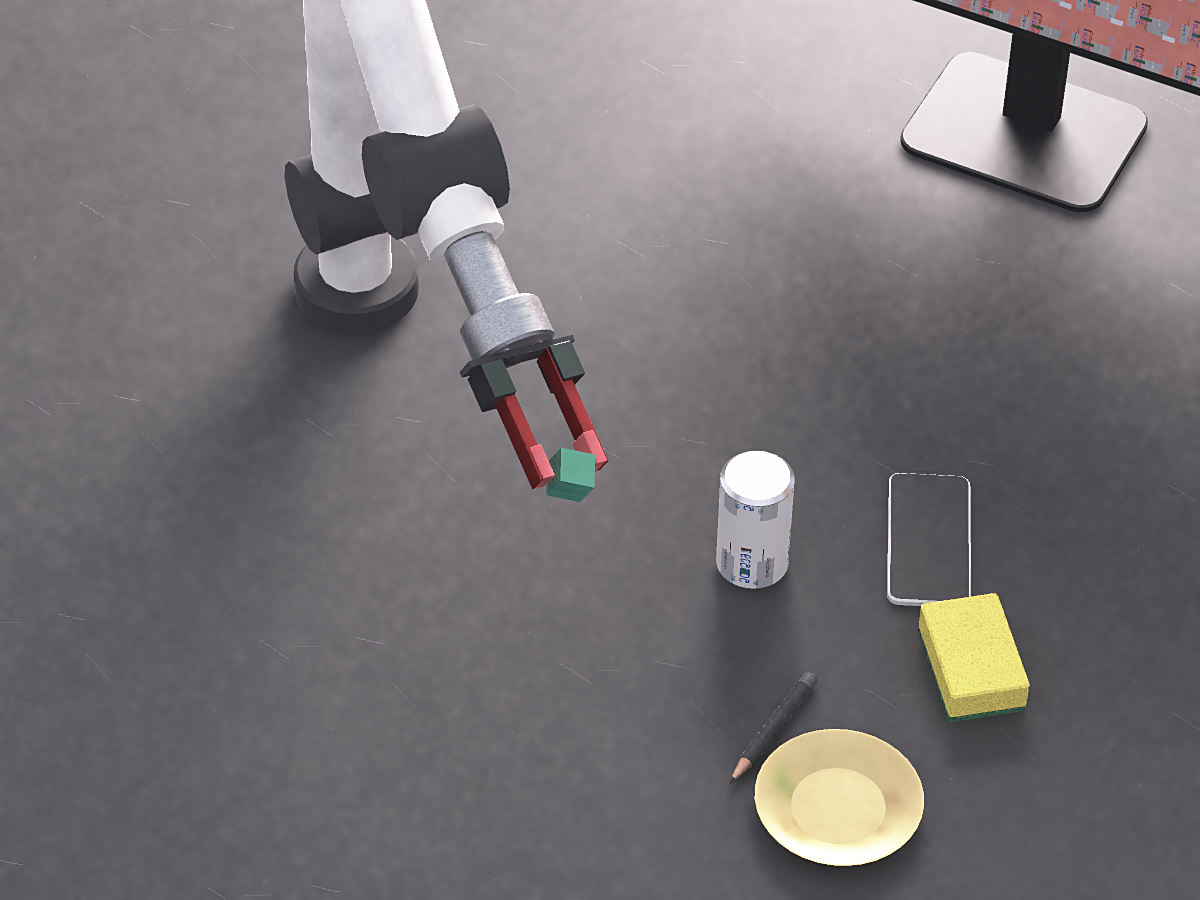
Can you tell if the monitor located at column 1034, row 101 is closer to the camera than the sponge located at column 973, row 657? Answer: Nope
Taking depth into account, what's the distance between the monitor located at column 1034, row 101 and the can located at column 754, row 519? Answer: 0.69 metres
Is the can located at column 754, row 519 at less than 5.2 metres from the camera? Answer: Yep
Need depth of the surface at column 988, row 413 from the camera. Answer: 3.34 metres
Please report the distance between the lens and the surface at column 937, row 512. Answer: 3.24 metres
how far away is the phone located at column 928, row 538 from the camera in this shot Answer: 3.22 metres
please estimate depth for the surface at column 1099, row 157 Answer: 3.57 metres
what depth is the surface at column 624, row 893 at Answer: 2.96 metres
